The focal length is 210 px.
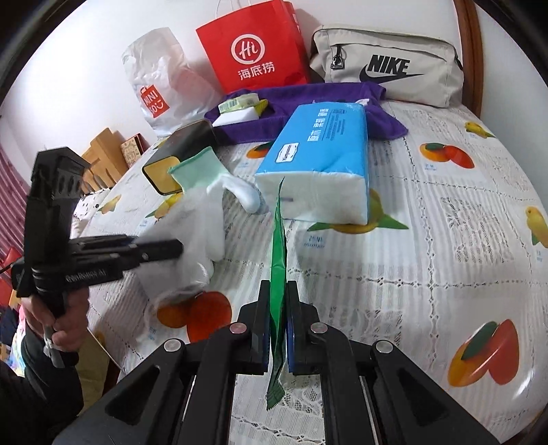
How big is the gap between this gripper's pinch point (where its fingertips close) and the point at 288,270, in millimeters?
36

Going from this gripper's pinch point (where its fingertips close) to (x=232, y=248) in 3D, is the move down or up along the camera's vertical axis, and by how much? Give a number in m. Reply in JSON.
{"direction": "up", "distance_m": 0.022}

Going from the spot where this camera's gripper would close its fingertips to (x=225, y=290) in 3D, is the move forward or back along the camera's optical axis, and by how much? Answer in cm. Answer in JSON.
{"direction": "forward", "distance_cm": 3.8}

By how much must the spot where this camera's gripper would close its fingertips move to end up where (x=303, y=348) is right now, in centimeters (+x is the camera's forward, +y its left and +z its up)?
(-6.0, -0.8, -0.6)

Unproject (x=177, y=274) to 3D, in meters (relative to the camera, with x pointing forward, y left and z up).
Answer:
(0.172, 0.091, -0.038)

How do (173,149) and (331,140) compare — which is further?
(173,149)

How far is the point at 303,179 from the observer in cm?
15.3

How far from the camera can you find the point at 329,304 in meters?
0.139

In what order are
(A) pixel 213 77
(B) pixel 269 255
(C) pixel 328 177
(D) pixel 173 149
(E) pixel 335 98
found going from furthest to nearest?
(A) pixel 213 77 > (E) pixel 335 98 > (D) pixel 173 149 > (B) pixel 269 255 > (C) pixel 328 177

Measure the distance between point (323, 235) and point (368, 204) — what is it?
0.150ft

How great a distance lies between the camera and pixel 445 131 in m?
0.231

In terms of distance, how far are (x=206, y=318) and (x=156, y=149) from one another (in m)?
0.534

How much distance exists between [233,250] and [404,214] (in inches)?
6.31

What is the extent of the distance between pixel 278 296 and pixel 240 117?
0.333 metres

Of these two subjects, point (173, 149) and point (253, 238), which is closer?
point (253, 238)

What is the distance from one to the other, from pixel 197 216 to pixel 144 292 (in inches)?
4.20

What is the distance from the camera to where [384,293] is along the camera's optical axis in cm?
13.1

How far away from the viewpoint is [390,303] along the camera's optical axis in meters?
0.125

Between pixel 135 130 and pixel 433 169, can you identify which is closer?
pixel 433 169

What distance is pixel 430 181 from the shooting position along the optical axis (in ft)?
0.590

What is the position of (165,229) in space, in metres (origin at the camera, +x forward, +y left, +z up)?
(0.179, 0.107, 0.003)

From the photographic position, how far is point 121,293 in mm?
196

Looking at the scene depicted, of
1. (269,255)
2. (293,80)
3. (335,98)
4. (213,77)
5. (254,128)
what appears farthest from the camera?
(213,77)

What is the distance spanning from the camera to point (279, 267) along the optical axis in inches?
4.07

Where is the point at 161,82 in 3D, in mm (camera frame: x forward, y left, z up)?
(370, 297, 381)

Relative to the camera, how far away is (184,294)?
0.168 meters

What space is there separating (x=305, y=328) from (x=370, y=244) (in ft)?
0.345
